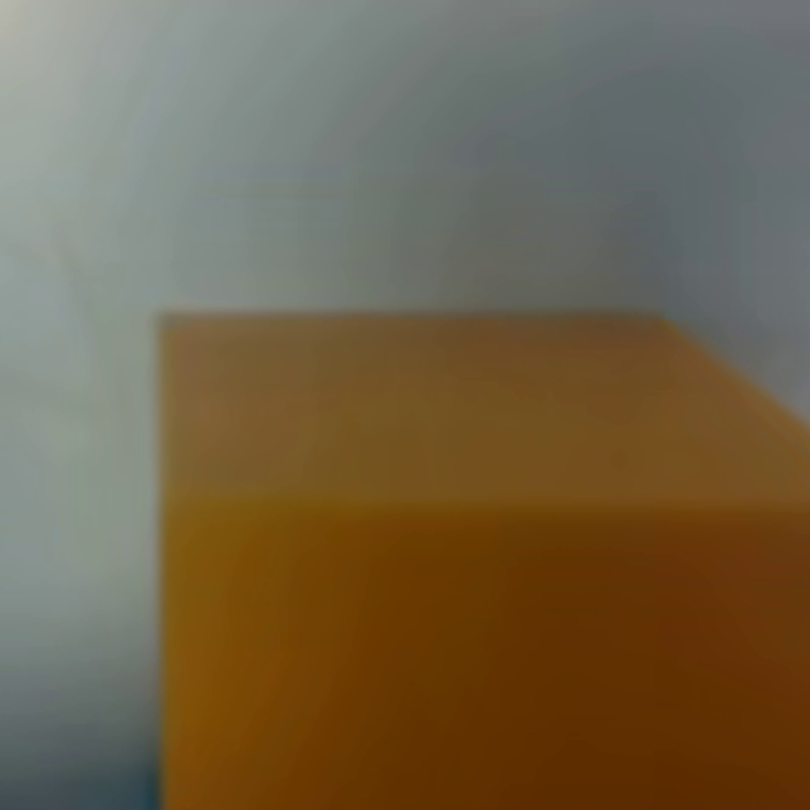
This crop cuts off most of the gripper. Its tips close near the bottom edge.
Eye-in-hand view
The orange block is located 4 cm from the end effector's fingertips.
